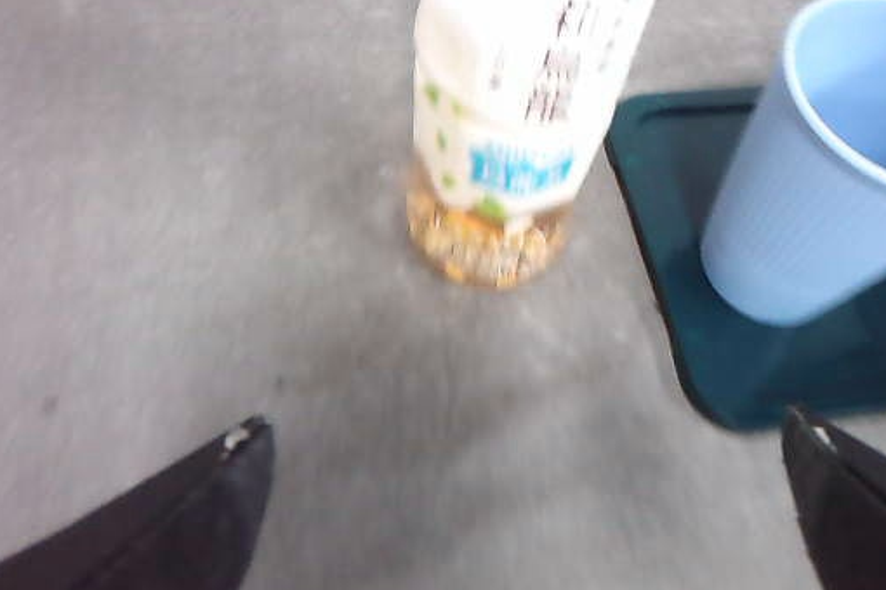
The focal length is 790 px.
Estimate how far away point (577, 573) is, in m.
0.266
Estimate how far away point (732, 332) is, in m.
0.318
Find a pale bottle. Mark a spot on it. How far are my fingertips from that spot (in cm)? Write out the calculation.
Where the fingertips would meet: pixel (537, 435), depth ≈ 12.3 cm
Pale bottle: pixel (535, 56), depth ≈ 20.5 cm
Forward = object depth − fingertip depth = 20.5 − 12.3 = 8.2 cm
Right of the fingertips ≈ 0.0 cm
Down from the fingertips ≈ -7.9 cm
Straight-line distance = √(forward² + right² + down²) = √(8.2² + 0.0² + (-7.9)²) = 11.4 cm
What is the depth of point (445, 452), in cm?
27.9
